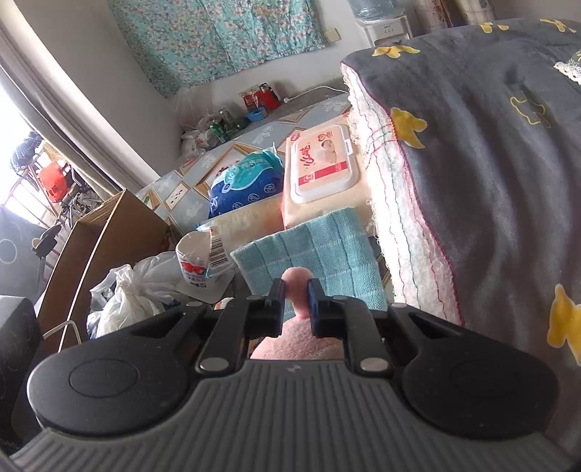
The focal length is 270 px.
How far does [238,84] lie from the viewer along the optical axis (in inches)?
67.00

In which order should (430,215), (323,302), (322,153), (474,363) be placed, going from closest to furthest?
(474,363)
(323,302)
(430,215)
(322,153)

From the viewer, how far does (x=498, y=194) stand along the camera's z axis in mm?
190

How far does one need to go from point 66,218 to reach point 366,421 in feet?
8.005

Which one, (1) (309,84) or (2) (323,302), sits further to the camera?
(1) (309,84)

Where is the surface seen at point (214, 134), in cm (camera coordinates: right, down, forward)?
(-55.1, -59.3, 175.1)

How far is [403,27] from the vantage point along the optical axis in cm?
109.3

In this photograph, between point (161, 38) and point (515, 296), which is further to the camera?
point (161, 38)

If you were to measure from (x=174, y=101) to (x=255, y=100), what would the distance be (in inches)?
22.69

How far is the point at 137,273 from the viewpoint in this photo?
303 mm

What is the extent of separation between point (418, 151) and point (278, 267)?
0.180 meters

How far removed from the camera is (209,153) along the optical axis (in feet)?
2.012

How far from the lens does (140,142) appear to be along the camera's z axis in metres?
1.503

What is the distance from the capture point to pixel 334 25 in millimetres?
1339

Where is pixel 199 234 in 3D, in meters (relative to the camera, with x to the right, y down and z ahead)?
(-0.109, 0.015, 0.299)

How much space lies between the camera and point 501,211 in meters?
0.181

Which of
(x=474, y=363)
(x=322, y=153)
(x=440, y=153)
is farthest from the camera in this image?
(x=322, y=153)

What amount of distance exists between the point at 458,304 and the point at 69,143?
197.5cm

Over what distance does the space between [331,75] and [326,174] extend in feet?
5.319

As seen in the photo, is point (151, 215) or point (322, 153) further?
point (151, 215)

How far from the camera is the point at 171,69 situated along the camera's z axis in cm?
154.6

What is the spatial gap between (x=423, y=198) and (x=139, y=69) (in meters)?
2.108

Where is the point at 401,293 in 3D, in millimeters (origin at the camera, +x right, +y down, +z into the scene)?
(78, 53, 185)
